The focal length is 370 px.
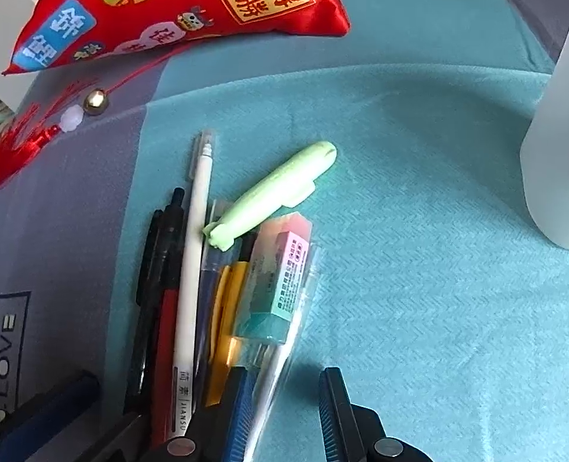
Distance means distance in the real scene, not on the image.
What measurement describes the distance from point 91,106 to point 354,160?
0.174 metres

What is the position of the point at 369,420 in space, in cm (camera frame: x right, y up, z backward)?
(2.3, -5.0, -8.6)

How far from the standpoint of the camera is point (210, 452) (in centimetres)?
7.1

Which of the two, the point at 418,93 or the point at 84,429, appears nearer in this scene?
the point at 84,429

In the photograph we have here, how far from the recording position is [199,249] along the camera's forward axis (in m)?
0.140

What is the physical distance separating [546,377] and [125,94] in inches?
10.93

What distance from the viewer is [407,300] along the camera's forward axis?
0.423 feet

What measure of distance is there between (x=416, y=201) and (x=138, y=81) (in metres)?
0.194

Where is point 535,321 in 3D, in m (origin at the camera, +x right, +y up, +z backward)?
(0.098, -0.031, -0.114)

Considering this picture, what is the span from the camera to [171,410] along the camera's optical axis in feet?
0.373

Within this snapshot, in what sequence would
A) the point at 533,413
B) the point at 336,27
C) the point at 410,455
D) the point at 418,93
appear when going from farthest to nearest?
the point at 336,27
the point at 418,93
the point at 533,413
the point at 410,455

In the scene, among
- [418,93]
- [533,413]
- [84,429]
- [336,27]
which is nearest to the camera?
[533,413]

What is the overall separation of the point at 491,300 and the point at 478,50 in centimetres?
15.2

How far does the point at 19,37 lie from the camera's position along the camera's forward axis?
0.504 ft

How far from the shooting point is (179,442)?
0.074 meters

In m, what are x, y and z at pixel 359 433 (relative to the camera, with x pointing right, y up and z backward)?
(0.019, -0.050, -0.079)

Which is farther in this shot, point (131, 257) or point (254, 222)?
point (131, 257)

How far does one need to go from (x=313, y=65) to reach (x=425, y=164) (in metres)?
0.088

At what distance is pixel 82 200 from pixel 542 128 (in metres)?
0.228

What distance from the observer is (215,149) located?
177 mm

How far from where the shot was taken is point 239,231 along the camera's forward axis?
0.139 meters

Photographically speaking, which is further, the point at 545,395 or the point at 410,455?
the point at 545,395

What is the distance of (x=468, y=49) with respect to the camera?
0.589 ft
